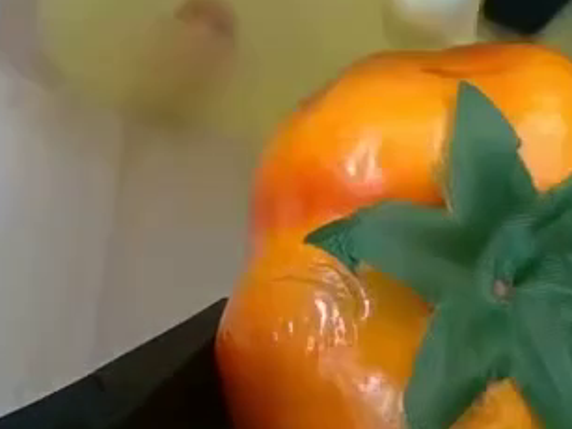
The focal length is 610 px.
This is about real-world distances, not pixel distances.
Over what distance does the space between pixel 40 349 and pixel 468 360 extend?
0.16 meters

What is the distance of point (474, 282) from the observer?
67 millimetres

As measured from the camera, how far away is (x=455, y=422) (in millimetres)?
63

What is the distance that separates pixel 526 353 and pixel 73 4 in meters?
0.22

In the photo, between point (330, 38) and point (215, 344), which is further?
point (330, 38)

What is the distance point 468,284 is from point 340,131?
2.5 cm

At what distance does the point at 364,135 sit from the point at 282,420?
0.04 metres

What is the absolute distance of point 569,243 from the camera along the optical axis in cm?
6.8

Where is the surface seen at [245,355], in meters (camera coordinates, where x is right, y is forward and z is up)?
(-0.005, 0.077, -0.018)

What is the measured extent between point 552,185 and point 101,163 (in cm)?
18.0

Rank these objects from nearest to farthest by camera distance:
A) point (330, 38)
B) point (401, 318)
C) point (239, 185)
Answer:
point (401, 318) < point (239, 185) < point (330, 38)

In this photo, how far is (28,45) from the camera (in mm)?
224

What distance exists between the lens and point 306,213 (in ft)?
0.25

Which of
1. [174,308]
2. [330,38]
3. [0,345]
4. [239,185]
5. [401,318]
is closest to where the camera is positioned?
[401,318]

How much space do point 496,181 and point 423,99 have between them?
1.5 cm

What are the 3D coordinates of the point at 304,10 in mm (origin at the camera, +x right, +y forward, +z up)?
(10, 287, 97)

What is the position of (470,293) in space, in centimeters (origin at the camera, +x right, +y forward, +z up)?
(2.1, 6.7, -0.9)

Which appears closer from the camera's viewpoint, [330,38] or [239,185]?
[239,185]

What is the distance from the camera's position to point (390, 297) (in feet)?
0.23

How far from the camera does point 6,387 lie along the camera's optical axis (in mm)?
188

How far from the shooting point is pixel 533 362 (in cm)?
6.3

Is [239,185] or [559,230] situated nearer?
[559,230]

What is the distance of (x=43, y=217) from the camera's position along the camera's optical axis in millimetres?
208
